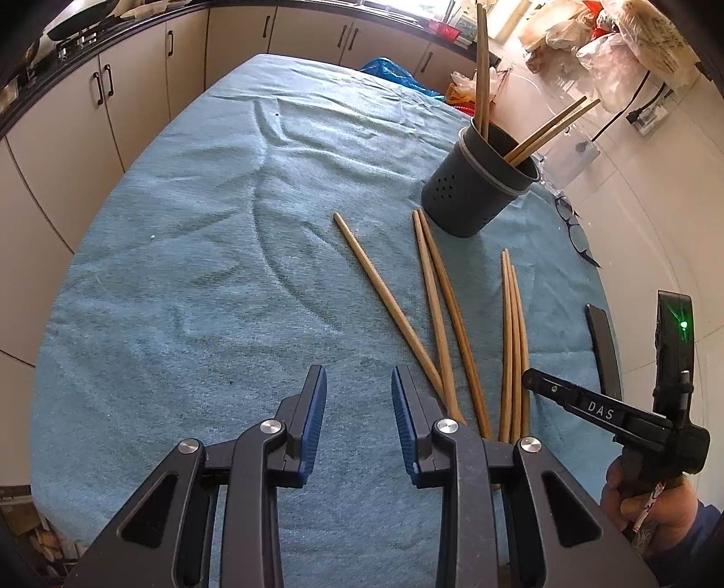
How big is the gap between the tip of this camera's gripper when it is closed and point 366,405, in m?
0.05

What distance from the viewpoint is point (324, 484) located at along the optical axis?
13.8cm

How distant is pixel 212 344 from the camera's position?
15.2 centimetres

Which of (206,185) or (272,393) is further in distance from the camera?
(206,185)

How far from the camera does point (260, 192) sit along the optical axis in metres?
0.21

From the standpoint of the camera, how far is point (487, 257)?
0.879ft

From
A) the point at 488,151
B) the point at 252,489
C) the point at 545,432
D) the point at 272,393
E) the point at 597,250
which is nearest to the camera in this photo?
the point at 252,489

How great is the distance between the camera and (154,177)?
18.1 cm

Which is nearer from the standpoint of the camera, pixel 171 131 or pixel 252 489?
pixel 252 489

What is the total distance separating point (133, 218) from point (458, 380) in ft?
0.95

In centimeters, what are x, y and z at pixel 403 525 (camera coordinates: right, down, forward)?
(2.8, 14.5, 13.6)

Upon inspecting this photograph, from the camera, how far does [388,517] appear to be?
0.14 meters

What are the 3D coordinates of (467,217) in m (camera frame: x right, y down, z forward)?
(0.100, -0.078, 0.238)

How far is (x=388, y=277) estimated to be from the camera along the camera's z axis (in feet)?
0.70

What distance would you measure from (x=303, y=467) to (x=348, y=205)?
212mm

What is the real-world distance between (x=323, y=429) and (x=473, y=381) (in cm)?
11.8

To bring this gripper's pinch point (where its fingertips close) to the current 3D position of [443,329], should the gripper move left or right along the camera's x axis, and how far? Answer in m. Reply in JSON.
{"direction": "right", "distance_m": 0.062}

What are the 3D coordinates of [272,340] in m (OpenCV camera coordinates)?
(-0.055, 0.024, 0.167)

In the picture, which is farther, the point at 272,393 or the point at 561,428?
the point at 561,428

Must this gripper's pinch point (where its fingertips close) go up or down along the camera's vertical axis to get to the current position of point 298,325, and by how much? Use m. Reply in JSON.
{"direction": "up", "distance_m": 0.019}

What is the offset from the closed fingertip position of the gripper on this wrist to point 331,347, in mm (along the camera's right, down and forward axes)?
(-19, -5, 47)

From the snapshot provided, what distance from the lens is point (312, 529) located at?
0.12m

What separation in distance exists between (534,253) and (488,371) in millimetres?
197

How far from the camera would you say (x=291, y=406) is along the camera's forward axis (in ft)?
0.29

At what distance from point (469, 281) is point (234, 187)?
22.5 centimetres

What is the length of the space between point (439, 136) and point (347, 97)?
149mm

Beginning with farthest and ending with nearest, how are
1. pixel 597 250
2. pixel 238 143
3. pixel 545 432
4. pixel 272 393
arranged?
pixel 597 250 → pixel 238 143 → pixel 545 432 → pixel 272 393
